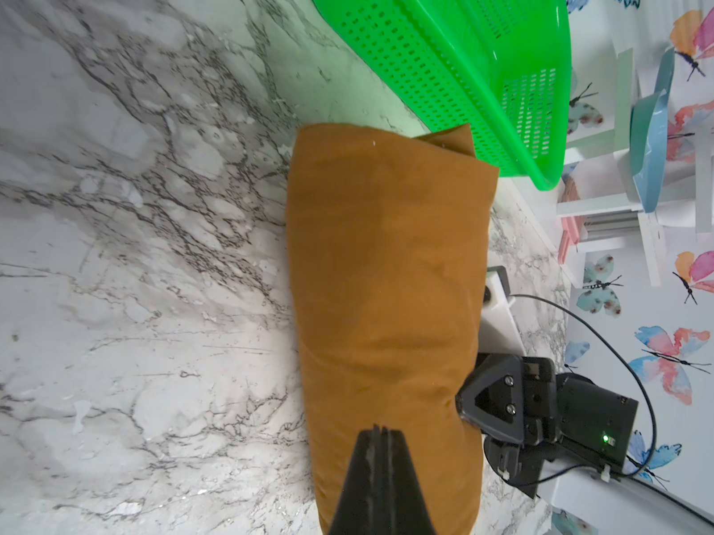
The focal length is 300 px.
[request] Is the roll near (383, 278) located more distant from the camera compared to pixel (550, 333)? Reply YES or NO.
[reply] NO
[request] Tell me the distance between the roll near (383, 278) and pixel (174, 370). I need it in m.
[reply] 0.139 m
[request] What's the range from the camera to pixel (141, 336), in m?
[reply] 0.180 m
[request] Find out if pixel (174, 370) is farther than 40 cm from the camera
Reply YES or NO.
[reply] NO
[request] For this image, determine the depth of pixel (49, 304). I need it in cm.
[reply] 15.7 cm
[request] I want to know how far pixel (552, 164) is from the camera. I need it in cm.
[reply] 37.5 cm
